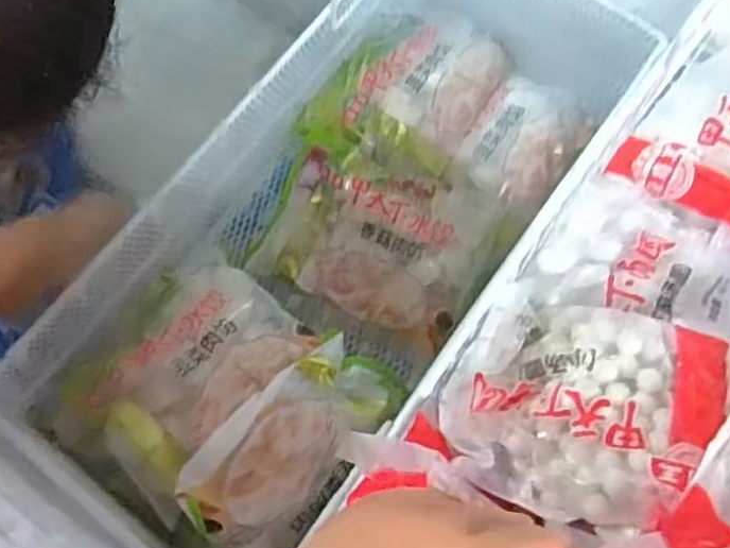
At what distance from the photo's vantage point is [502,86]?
2.796 feet

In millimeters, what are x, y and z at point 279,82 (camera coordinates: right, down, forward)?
(-80, -178, 695)

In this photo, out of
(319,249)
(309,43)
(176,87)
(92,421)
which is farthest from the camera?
(176,87)

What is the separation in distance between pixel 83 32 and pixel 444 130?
1.567 ft

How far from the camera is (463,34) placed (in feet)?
2.77

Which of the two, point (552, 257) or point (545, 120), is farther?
point (545, 120)

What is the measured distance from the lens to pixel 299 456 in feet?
1.94

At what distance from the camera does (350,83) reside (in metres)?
0.81

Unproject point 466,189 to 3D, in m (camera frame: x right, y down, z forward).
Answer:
(0.101, -0.085, 0.769)

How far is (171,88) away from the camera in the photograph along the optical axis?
41.56 inches

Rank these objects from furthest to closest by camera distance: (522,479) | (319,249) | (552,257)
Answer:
1. (319,249)
2. (552,257)
3. (522,479)

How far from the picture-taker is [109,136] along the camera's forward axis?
1.07 meters

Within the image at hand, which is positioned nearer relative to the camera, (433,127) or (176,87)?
(433,127)

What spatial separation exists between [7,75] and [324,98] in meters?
0.45

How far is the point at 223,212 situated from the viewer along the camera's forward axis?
800 mm

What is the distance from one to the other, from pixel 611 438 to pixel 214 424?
12.43 inches

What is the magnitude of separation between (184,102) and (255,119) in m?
0.41

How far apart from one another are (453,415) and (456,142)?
16.37 inches

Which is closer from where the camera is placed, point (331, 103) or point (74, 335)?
point (74, 335)

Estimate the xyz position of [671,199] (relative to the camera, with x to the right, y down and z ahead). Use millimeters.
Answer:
(236, -59, 603)

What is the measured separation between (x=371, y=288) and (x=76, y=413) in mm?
305

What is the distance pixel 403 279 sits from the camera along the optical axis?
77.3 cm

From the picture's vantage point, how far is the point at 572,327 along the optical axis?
0.49 meters
